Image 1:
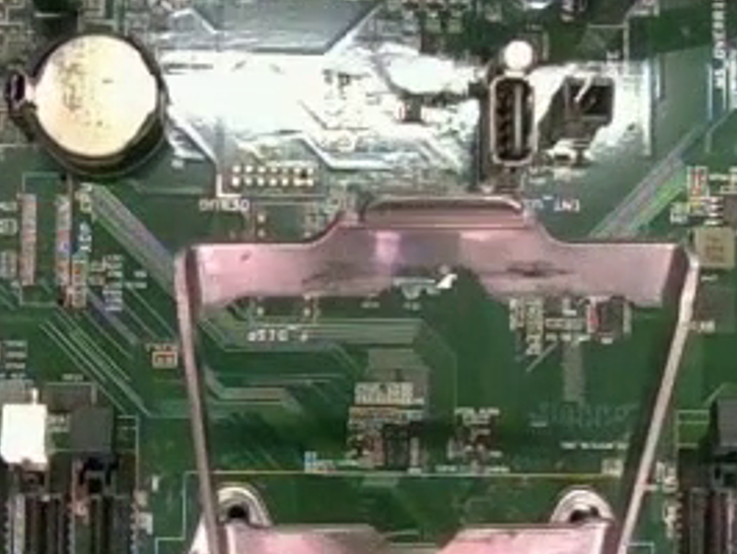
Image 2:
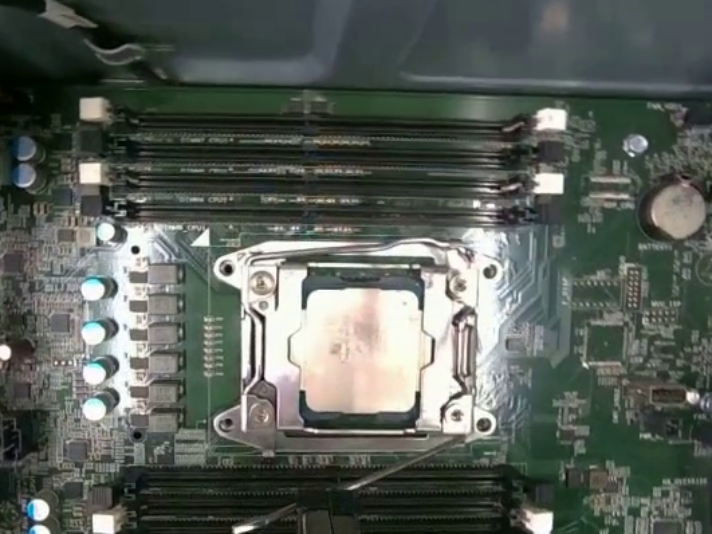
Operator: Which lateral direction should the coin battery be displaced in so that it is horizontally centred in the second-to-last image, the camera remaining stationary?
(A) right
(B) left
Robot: A
